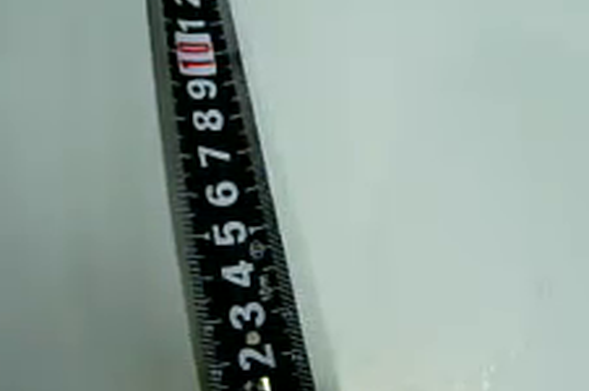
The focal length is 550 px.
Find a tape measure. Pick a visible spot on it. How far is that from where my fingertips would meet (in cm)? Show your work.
Where the fingertips would meet: at (292, 384), depth ≈ 12.5 cm
Tape measure: at (246, 319), depth ≈ 11.0 cm
Forward = object depth − fingertip depth = 11.0 − 12.5 = -1.5 cm
Right of the fingertips ≈ -1.0 cm
Down from the fingertips ≈ -2.3 cm
Distance = √(forward² + right² + down²) = √((-1.5)² + (-1.0)² + (-2.3)²) = 2.9 cm
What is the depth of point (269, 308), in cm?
11.1
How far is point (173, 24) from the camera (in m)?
0.144
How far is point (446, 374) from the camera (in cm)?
12.9
